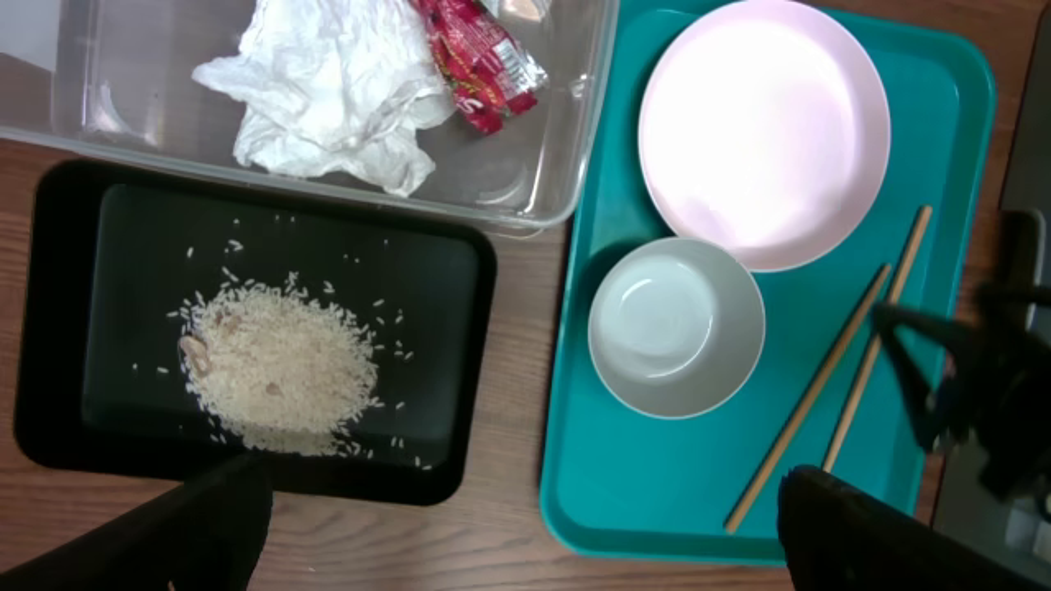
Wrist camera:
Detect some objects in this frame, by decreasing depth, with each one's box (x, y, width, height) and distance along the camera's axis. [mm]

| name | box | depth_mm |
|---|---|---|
| wooden chopstick | [823, 205, 110, 268] | 411 |
| wooden chopstick | [724, 264, 166, 270] | 411 |
| teal tray | [540, 0, 455, 565] | 407 |
| white bowl | [588, 238, 177, 181] | 392 |
| white bowl | [639, 0, 251, 271] | 388 |
| white rice pile | [181, 276, 200, 179] | 367 |
| black tray | [15, 161, 481, 343] | 349 |
| red snack wrapper | [411, 0, 136, 135] | 339 |
| clear plastic bin | [0, 0, 619, 230] | 335 |
| crumpled white tissue | [192, 0, 263, 197] | 331 |

